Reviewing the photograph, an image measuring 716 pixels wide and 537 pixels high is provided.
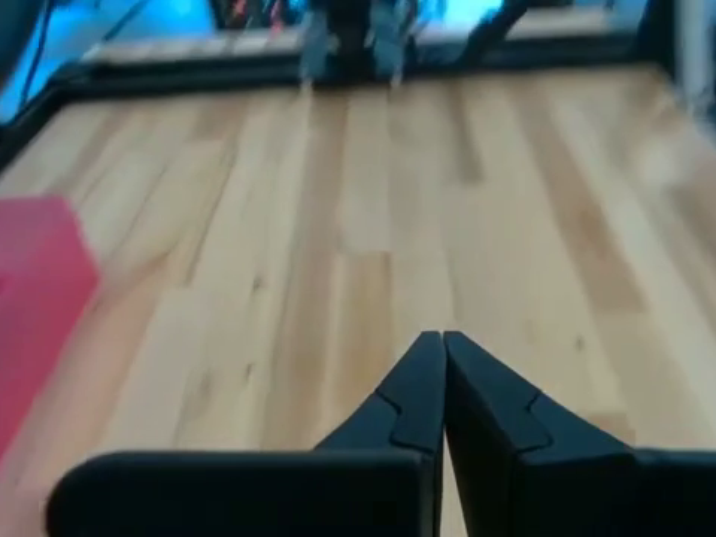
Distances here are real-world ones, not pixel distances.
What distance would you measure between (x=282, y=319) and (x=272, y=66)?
15.40 inches

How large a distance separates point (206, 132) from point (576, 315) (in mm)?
419

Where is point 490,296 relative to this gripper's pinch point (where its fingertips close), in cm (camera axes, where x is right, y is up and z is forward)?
(7.3, 0.1, 22.2)

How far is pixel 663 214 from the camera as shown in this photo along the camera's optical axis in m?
0.366

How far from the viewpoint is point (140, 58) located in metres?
0.664

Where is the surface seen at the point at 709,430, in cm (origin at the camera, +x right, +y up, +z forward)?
(19.2, -8.9, 24.5)

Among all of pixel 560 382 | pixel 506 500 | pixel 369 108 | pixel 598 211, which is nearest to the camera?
pixel 506 500

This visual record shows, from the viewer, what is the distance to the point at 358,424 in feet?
0.213

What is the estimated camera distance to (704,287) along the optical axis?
1.020 feet

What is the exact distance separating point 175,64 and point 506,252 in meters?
0.512

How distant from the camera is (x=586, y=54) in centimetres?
54.2

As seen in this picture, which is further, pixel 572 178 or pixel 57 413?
pixel 572 178

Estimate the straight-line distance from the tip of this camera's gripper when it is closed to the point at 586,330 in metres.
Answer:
0.233

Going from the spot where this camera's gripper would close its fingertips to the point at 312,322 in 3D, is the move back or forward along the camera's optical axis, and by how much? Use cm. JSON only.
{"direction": "forward", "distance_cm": 22.6}

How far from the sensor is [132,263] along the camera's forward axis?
0.399 metres

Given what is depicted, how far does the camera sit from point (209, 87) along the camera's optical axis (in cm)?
59.9

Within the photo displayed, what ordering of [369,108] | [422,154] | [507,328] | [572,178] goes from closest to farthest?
[507,328] → [572,178] → [422,154] → [369,108]

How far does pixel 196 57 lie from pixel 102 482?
2.324 ft

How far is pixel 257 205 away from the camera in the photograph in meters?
0.434

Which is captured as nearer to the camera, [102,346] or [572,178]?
[102,346]

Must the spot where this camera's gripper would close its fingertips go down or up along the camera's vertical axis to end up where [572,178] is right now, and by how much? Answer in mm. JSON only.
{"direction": "up", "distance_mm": 100}

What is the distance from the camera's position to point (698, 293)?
309 mm

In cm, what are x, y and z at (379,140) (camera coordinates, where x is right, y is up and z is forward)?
(2.3, 12.8, 48.6)

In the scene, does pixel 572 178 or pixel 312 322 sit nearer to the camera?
pixel 312 322

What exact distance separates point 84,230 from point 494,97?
425 mm

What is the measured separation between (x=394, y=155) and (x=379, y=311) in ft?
0.623

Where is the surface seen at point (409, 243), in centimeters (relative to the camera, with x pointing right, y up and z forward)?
(4.1, 1.9, 37.6)
